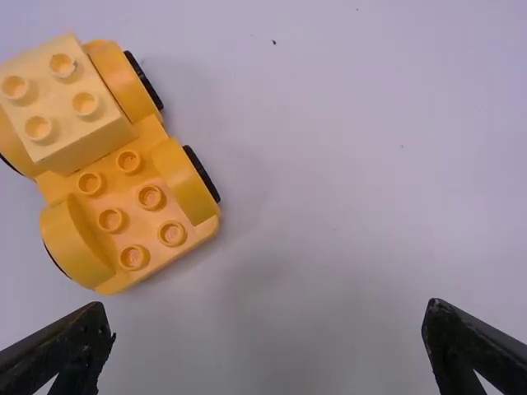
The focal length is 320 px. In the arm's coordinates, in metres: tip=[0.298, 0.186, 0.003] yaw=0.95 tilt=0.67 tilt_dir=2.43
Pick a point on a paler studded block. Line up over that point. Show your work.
Paler studded block: pixel (61, 99)
Where the gripper would land: (260, 305)
Gap right in the image: about -0.069 m
Gap up in the image: about 0.070 m
Image right, in the arm's axes = (cos(yaw), sin(yaw)) = (cos(0.95), sin(0.95)) = (0.582, 0.813)
Image up, in the arm's axes = (-sin(yaw), cos(yaw)) = (-0.813, 0.582)
Move = gap right * image right + gap up * image up = -0.069 * (0.582, 0.813) + 0.070 * (-0.813, 0.582) = (-0.097, -0.015) m
New position = tip + move = (0.298, 0.186) + (-0.097, -0.015) = (0.201, 0.171) m
Length of the move = sqrt((-0.097)^2 + (-0.015)^2) = 0.098 m
Lined up already (within 0.02 m)? 0.098 >= 0.02, so no
